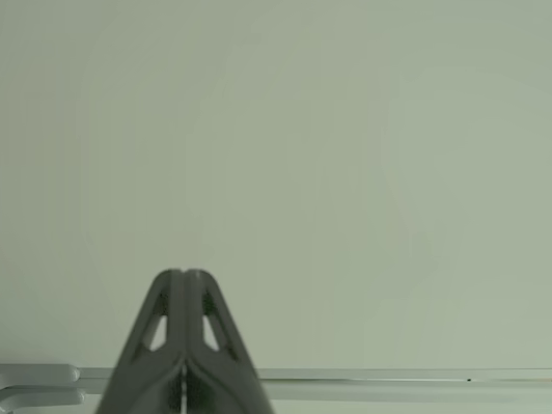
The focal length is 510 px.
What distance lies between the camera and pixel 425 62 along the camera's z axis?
2.084 feet

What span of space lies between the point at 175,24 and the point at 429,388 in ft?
2.434

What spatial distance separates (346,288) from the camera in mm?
811

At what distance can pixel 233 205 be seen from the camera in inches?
28.12

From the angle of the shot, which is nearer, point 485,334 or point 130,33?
point 130,33

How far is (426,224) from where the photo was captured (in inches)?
29.84

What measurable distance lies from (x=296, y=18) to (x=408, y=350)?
57.3 cm

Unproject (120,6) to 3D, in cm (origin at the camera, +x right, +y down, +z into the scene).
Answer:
(-17.3, -22.7, 57.0)

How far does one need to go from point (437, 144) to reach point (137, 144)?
37.6 centimetres

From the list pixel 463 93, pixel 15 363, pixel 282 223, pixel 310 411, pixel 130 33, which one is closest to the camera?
pixel 130 33

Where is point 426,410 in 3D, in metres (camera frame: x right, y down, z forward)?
(0.276, 0.375, 0.970)

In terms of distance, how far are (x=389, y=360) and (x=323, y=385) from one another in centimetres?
12.3

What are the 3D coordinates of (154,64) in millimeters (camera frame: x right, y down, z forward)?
(-144, -170, 606)

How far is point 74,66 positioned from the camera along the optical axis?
1.950 ft

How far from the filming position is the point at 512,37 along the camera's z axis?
0.625 metres

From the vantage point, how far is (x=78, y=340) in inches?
32.22

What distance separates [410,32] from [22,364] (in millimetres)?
796

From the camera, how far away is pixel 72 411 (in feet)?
2.998

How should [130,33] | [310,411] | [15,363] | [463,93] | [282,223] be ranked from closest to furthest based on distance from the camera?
[130,33] → [463,93] → [282,223] → [15,363] → [310,411]

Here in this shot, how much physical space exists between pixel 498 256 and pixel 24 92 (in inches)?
26.96

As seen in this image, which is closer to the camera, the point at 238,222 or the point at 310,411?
the point at 238,222

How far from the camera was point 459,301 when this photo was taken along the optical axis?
2.756ft

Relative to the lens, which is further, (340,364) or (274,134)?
(340,364)
